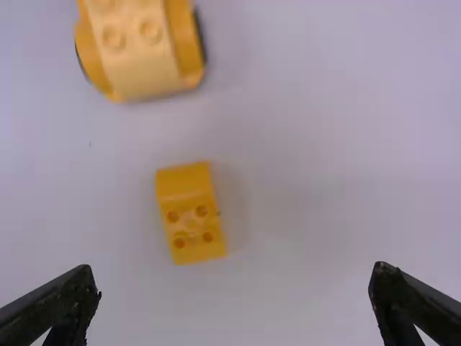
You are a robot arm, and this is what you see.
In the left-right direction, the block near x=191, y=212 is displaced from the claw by 2.2 cm left.
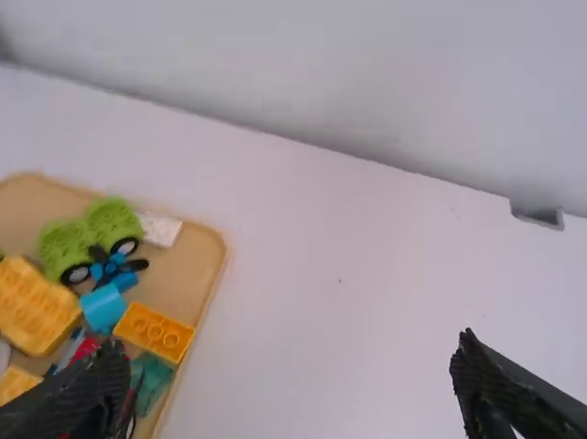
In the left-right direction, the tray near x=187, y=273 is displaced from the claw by 9.9 cm left.
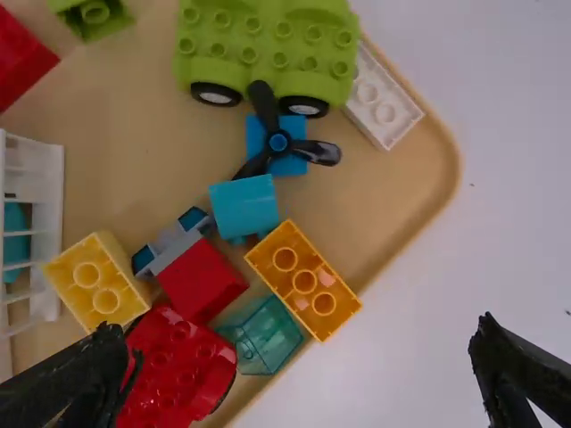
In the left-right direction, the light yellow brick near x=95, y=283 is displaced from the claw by 10.0 cm left.
